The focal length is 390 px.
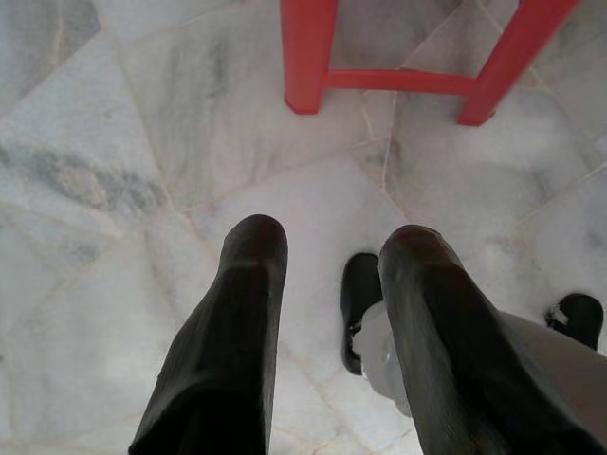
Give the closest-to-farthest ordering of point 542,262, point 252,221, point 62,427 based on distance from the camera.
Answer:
point 252,221, point 542,262, point 62,427

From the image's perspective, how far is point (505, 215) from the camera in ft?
2.075

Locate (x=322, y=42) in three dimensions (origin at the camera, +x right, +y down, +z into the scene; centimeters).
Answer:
(2.1, -21.2, 43.7)

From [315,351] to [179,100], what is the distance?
0.496 m

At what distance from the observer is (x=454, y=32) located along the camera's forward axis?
644 millimetres

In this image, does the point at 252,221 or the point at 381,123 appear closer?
the point at 252,221

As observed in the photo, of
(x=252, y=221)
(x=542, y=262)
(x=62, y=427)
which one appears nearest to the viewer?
(x=252, y=221)

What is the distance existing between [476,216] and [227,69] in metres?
0.495

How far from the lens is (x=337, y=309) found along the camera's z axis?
25.52 inches

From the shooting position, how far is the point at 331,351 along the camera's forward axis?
64.8 cm

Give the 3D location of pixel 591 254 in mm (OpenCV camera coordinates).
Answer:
(468, 43, 621)

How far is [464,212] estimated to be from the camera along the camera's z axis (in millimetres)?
637

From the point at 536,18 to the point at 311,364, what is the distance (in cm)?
56.0

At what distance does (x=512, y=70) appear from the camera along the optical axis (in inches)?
18.25

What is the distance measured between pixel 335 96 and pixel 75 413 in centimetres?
72.6

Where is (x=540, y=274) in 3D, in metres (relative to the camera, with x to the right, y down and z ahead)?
(0.387, 0.077, 0.627)

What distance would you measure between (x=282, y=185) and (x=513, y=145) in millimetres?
392

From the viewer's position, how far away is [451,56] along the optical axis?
2.116ft

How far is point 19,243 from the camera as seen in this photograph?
698 mm

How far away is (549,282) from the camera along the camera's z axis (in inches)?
24.61

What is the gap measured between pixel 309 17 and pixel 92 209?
518 millimetres
